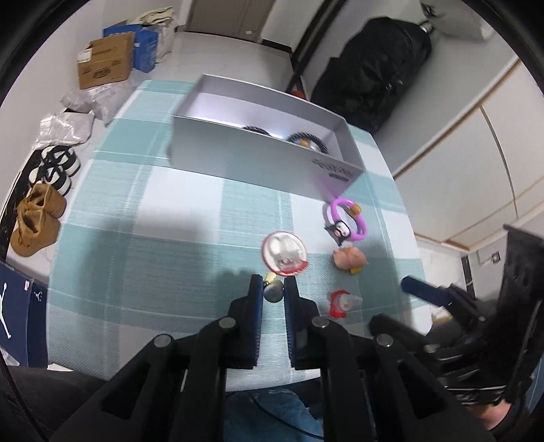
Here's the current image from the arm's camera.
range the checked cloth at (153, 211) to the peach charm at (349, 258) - 18 cm
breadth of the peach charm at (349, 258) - 3 cm
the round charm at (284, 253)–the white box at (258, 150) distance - 9 cm
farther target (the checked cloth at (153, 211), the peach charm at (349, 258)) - the peach charm
